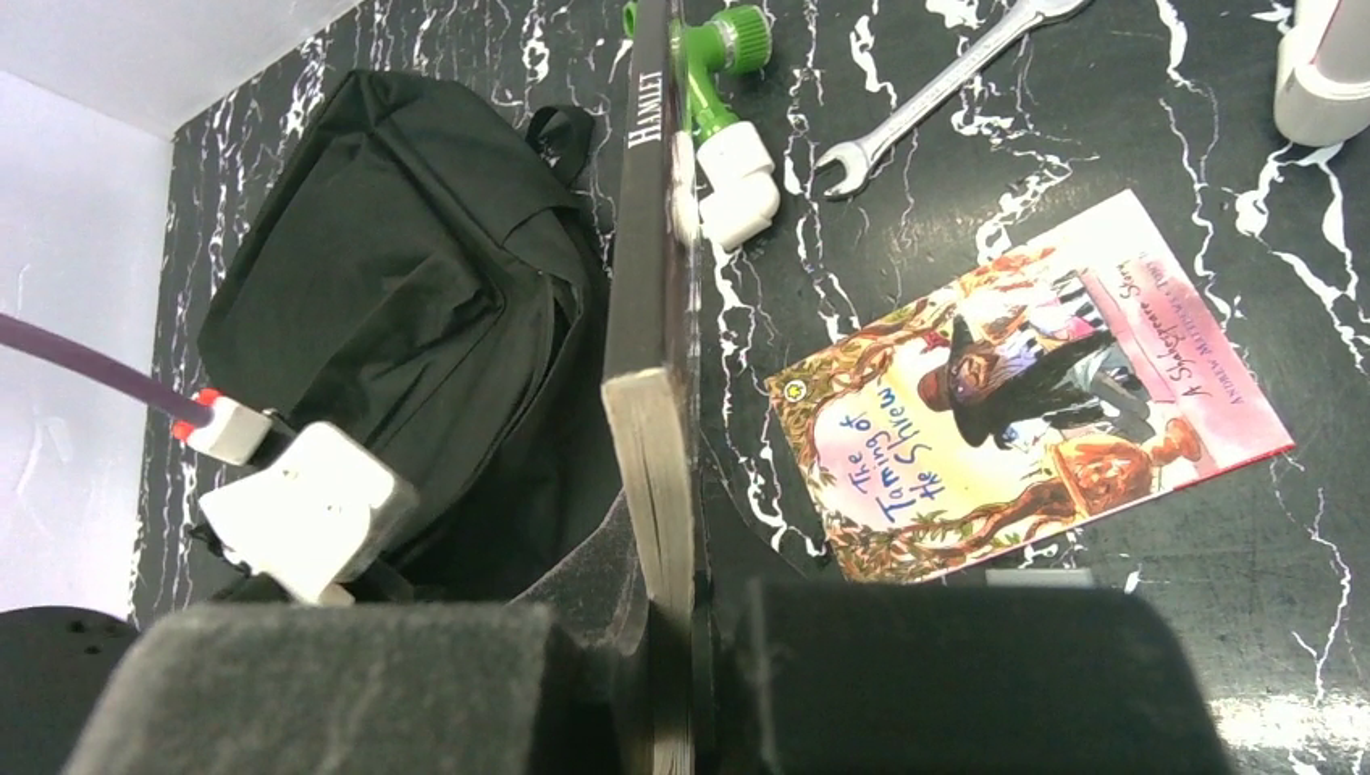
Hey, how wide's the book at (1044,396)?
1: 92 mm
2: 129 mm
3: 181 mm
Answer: 2
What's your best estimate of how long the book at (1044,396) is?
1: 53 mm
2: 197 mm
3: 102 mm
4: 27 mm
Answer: 2
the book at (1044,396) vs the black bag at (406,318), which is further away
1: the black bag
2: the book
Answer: 1
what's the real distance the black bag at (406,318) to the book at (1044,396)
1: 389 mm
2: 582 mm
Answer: 1
